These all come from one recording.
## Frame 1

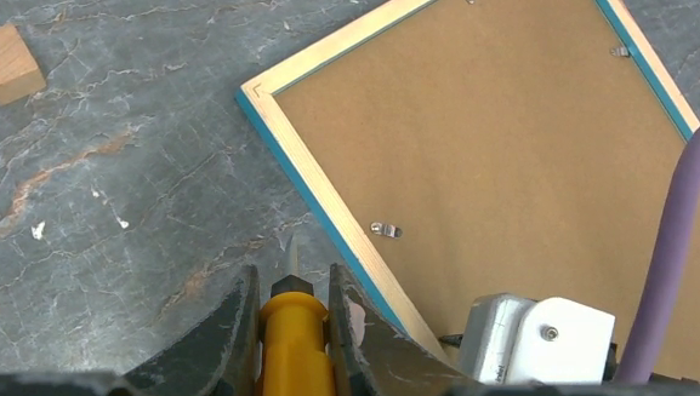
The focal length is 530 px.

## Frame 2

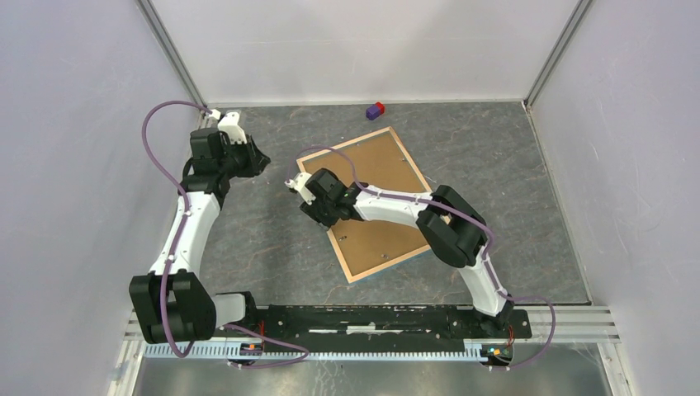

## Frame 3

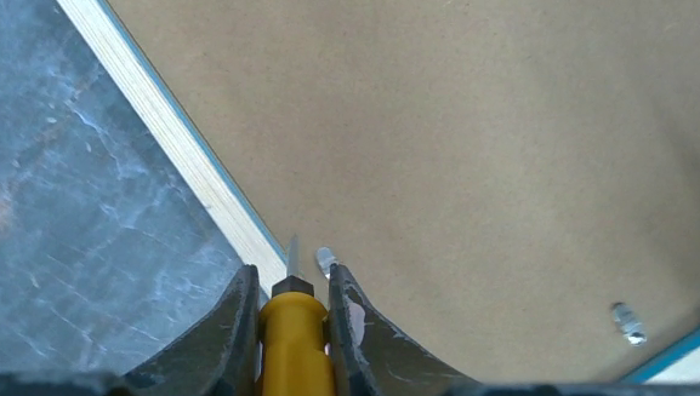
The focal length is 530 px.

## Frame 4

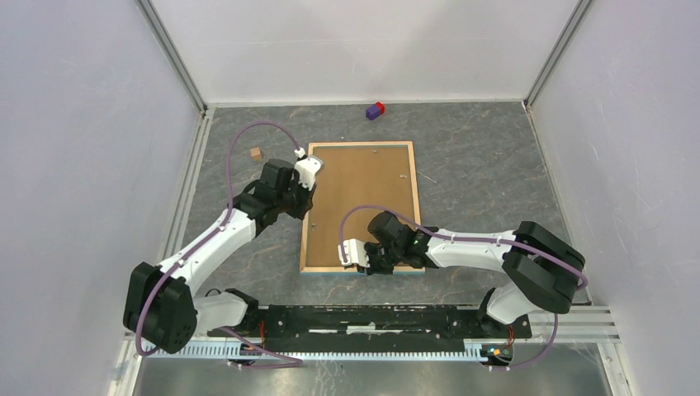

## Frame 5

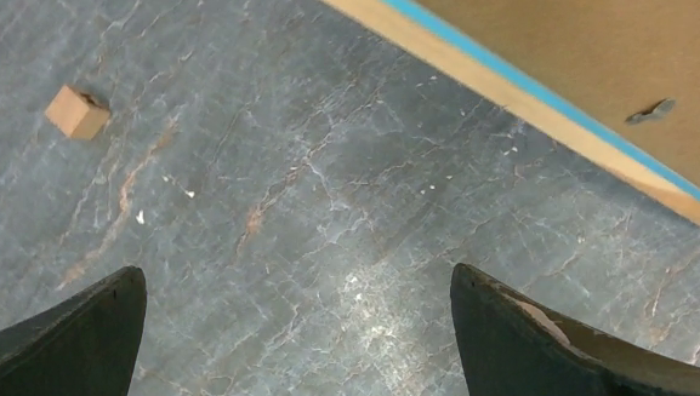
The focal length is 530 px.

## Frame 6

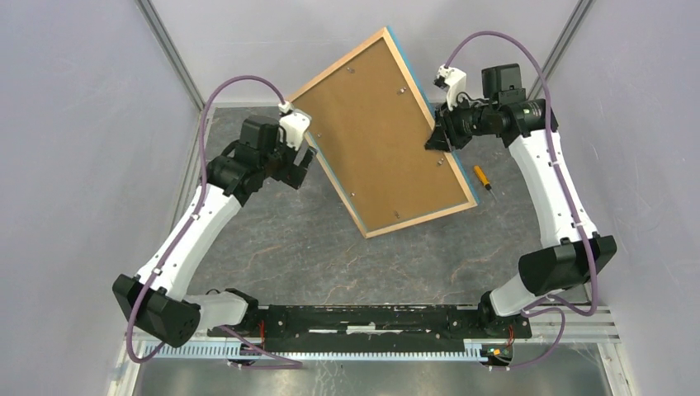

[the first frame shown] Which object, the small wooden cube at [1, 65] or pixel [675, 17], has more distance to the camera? pixel [675, 17]
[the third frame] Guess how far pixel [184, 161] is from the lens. 22.8 centimeters
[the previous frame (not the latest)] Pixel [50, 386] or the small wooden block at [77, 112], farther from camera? the small wooden block at [77, 112]
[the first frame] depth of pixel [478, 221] 39.4 centimeters
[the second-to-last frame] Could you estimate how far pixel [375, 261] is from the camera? 38.4 centimeters
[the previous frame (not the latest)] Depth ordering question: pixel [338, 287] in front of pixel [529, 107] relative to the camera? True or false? false
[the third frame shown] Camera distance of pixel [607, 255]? 25.4 centimeters
